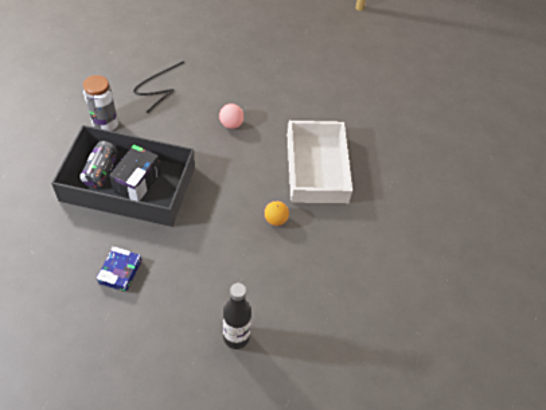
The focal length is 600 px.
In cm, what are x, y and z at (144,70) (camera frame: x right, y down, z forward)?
(-38.3, -39.9, 184.0)

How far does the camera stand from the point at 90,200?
1.51 metres

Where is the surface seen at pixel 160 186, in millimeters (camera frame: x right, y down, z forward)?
(-294, -48, 1589)

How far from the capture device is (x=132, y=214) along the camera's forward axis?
151.4 cm

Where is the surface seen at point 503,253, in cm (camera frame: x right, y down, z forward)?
(59.6, 12.5, 153.9)

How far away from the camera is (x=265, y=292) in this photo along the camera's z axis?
1428 mm

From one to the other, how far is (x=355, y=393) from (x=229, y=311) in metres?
0.34

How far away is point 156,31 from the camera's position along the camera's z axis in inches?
76.58

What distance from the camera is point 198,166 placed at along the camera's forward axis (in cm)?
164.1

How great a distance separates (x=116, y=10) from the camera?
1992 mm

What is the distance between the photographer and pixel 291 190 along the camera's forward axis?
1595mm

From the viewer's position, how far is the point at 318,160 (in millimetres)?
1676

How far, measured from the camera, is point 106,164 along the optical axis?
5.115 feet

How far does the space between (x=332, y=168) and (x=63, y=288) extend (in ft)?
2.50
